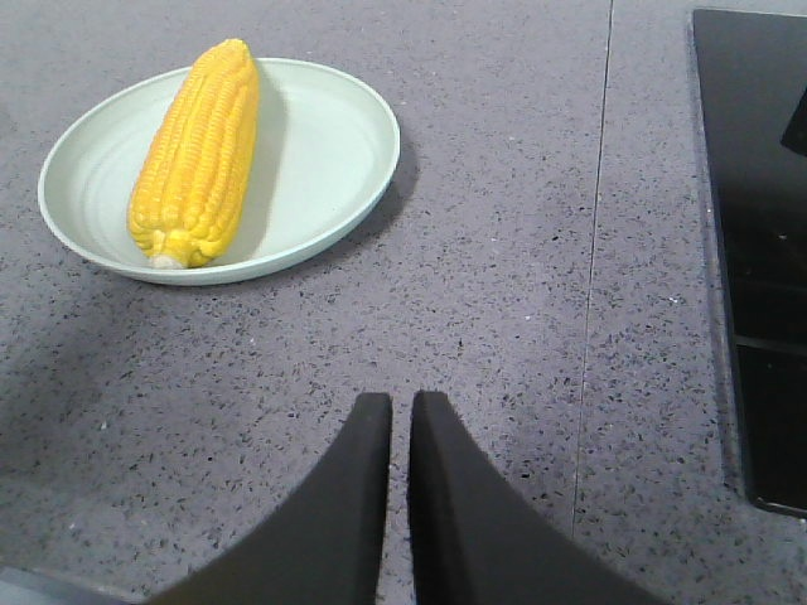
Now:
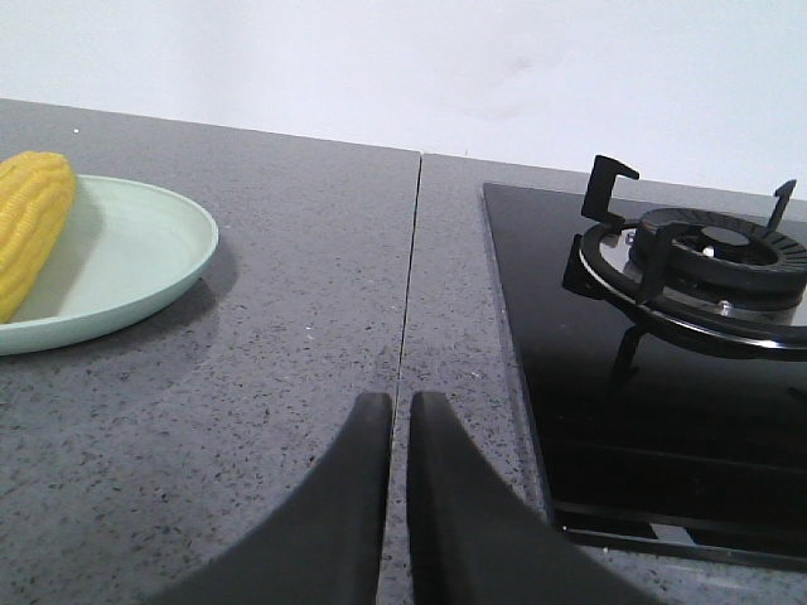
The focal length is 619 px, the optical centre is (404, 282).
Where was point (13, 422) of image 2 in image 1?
[250, 348]
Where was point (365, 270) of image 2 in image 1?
[549, 156]
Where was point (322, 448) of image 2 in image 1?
[514, 387]
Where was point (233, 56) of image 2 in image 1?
out of view
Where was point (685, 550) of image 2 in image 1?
out of view
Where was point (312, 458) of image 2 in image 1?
[506, 397]
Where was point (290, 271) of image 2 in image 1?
[471, 162]
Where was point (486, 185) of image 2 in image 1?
[696, 12]
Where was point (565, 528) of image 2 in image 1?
[761, 500]
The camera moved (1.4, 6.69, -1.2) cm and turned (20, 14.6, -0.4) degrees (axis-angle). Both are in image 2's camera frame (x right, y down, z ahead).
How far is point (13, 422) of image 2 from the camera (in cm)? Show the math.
In image 1: (250, 348)
Lens distortion: small
Without the rotation = (250, 348) rotated by (-20, -14.6, 0.4) degrees = (34, 607)
Shift in y = 607 - 422 = 185 px
Pixels from centre = 607 - 282 = 325 px
Depth = (focal length × move down - pixels from centre × move ahead) / shift = (619 × 6.69 - 325 × (-1.2)) / 185 = (4141.11 - (-390)) / 185 = 4531.11 / 185 = 24.5 cm
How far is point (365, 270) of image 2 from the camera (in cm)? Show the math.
In image 1: (549, 156)
Lens distortion: small
Without the rotation = (549, 156) rotated by (-20, -14.6, 0.4) degrees = (387, 376)
Shift in y = 376 - 270 = 106 px
Pixels from centre = 376 - 282 = 94 px
Depth = (focal length × move down - pixels from centre × move ahead) / shift = (619 × 6.69 - 94 × (-1.2)) / 106 = (4141.11 - (-112.8)) / 106 = 4253.91 / 106 = 40.1 cm
